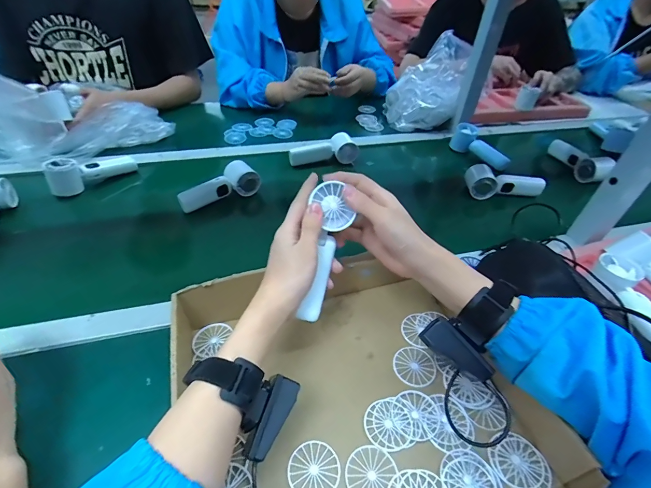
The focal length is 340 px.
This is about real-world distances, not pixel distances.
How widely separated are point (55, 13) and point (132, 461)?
106.2cm

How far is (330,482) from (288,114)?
106.2 centimetres

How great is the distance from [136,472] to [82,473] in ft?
0.560

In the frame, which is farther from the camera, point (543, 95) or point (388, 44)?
point (388, 44)

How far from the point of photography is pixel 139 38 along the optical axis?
899 millimetres

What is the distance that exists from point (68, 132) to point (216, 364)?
2.345 feet

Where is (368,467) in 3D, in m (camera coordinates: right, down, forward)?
(0.042, 0.221, 0.333)

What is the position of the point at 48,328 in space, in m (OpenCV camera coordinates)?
(-0.356, 0.108, 0.433)

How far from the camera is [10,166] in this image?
68.7cm

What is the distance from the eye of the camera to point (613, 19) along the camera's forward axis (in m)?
1.102

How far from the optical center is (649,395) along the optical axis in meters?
0.255

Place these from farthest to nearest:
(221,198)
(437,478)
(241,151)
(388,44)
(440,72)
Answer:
(388,44) > (440,72) > (241,151) > (221,198) > (437,478)

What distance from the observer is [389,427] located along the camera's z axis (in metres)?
0.357

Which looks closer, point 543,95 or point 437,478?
point 437,478

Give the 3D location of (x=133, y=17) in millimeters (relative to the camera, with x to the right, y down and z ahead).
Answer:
(-496, -586, 870)

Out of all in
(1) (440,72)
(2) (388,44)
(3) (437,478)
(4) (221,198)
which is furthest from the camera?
(2) (388,44)

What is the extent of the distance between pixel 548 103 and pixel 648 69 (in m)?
0.604

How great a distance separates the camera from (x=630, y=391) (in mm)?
258

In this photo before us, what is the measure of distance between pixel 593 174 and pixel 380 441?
75.6 centimetres

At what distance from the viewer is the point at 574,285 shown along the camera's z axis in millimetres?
434

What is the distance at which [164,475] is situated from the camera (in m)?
0.215

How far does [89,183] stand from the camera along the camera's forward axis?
0.678 m

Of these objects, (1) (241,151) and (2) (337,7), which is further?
(2) (337,7)
